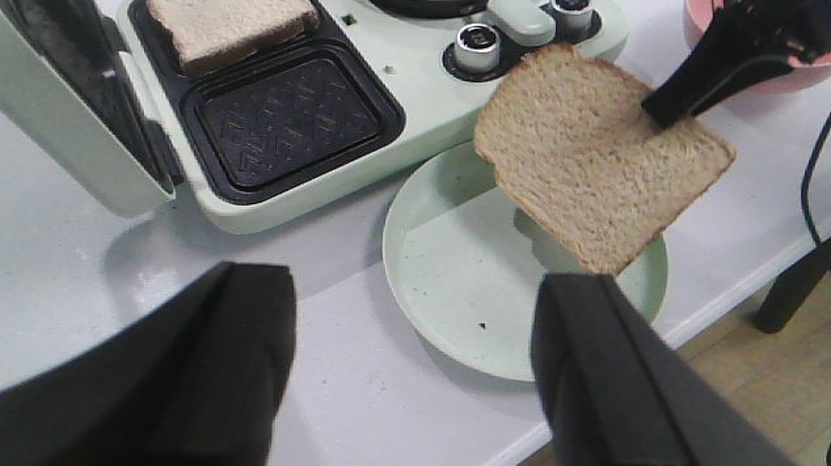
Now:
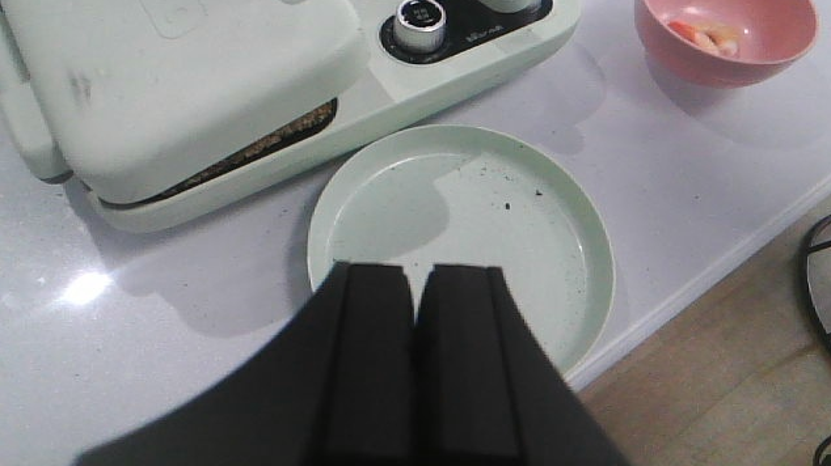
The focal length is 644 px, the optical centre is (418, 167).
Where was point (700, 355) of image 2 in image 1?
[801, 389]
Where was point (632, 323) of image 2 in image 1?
[690, 314]
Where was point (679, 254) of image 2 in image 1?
[737, 250]
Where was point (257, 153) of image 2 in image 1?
[337, 163]
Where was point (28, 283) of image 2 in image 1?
[150, 280]
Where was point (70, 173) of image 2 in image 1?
[185, 183]
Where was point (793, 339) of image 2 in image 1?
out of view
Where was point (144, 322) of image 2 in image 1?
hidden
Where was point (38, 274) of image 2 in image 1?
[159, 273]
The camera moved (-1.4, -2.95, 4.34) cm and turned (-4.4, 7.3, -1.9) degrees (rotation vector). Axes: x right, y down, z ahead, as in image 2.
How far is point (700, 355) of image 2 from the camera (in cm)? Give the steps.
In image 1: (801, 389)
Lens distortion: small
Corrected for the turn = (801, 389) rotated by (4.4, -7.3, 1.9) degrees = (684, 333)
Parallax in y = 333 − 355 = -22 px
Pixels from centre = 333 − 167 = 166 px
Depth = (focal length × move down − pixels from centre × move ahead) ÷ parallax = (644 × (-2.95) − 166 × 4.34) ÷ (-22) = (-1899.8 − 720.44) ÷ (-22) = -2620.24 ÷ (-22) = 119.1 cm
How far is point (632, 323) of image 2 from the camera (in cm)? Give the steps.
In image 1: (690, 314)
Lens distortion: small
Corrected for the turn = (690, 314) rotated by (4.4, -7.3, 1.9) degrees = (591, 265)
Parallax in y = 265 − 323 = -58 px
Pixels from centre = 265 − 167 = 98 px
Depth = (focal length × move down − pixels from centre × move ahead) ÷ parallax = (644 × (-2.95) − 98 × 4.34) ÷ (-58) = (-1899.8 − 425.32) ÷ (-58) = -2325.12 ÷ (-58) = 40.1 cm
